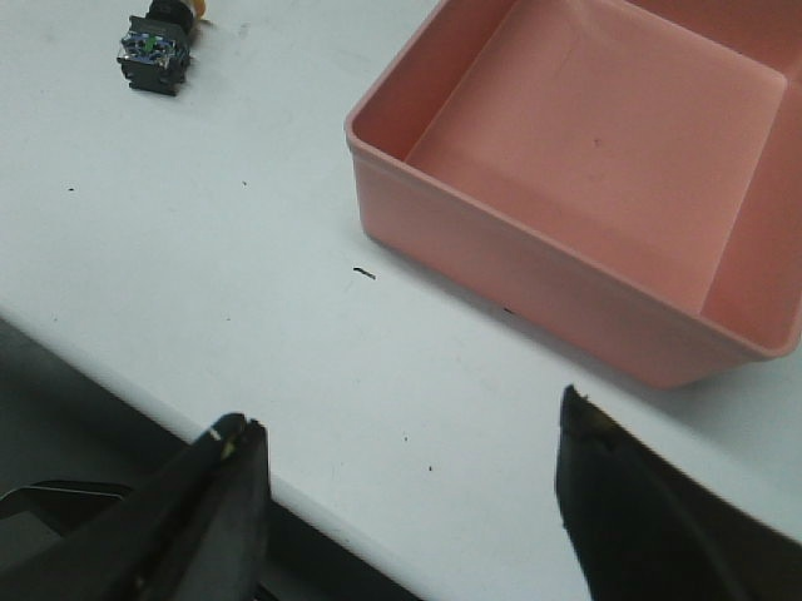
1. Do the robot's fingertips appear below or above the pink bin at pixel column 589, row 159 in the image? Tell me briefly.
In the image, the robot's fingertips are below the pink bin at pixel column 589, row 159.
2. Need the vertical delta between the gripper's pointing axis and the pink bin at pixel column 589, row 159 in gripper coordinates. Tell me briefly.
Looks like 0.1 cm up.
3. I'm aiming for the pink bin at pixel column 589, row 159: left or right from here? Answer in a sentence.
It's right for the pink bin at pixel column 589, row 159.
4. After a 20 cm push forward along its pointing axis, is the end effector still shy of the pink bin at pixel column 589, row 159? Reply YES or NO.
YES
